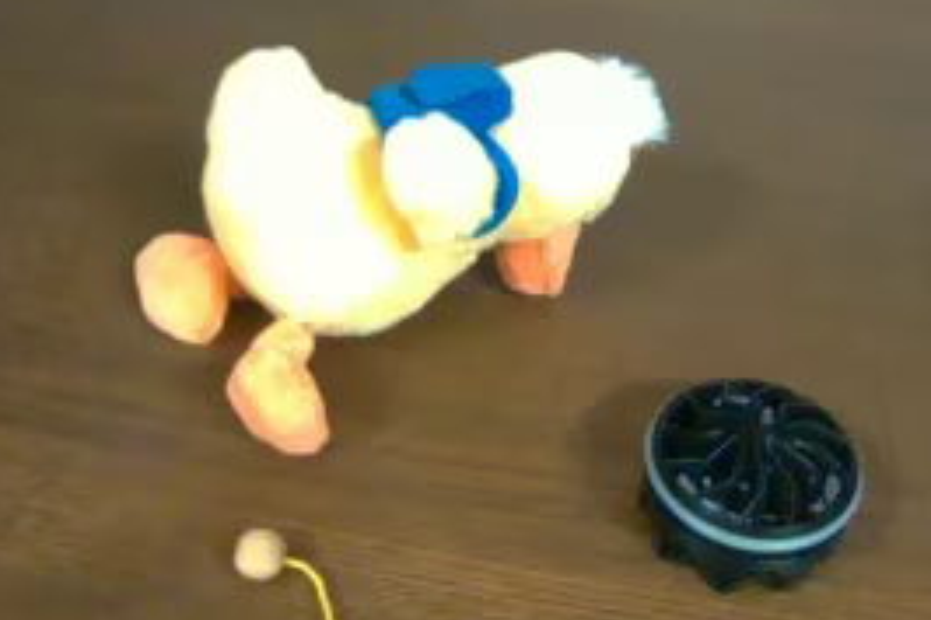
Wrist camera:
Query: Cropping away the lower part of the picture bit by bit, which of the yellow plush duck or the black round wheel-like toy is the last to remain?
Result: the yellow plush duck
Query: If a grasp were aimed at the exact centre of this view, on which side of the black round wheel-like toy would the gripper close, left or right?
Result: left
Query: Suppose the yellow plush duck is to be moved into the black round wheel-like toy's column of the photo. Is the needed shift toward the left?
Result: no
